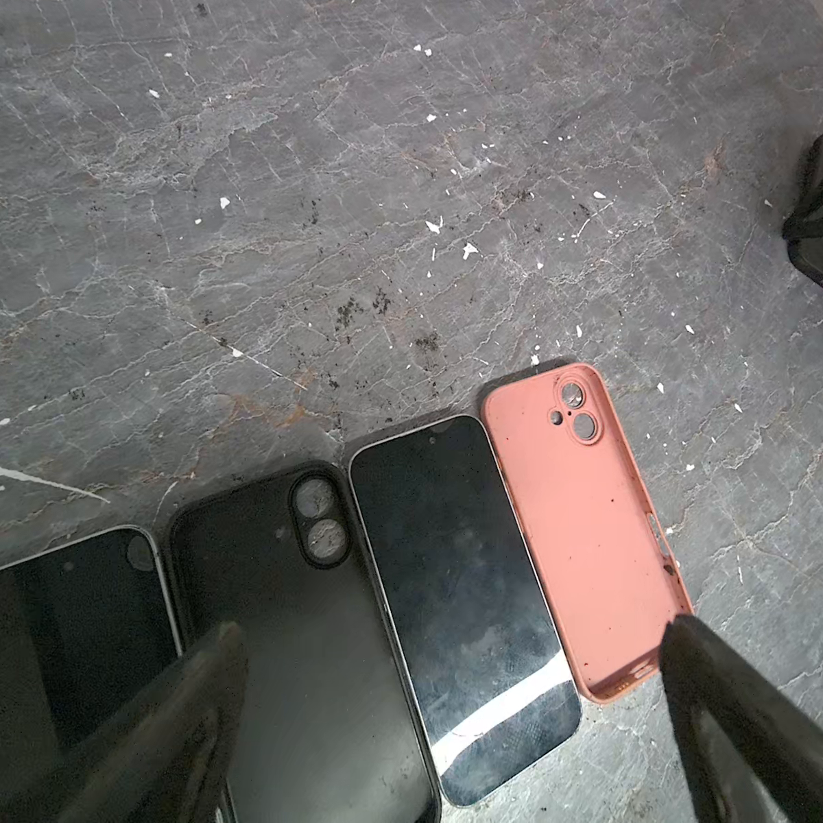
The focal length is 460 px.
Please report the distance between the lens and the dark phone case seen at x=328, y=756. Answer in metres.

It's roughly 0.186 metres from the lens.

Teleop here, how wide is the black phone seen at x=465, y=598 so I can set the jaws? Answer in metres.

Something like 0.073 metres.

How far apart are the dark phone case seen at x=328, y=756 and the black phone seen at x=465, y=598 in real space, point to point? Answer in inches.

Straight line: 3.1 inches.

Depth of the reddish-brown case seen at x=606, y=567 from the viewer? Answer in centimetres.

24.3 centimetres, roughly.

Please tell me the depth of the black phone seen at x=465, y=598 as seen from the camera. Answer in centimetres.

It's 21.8 centimetres away.

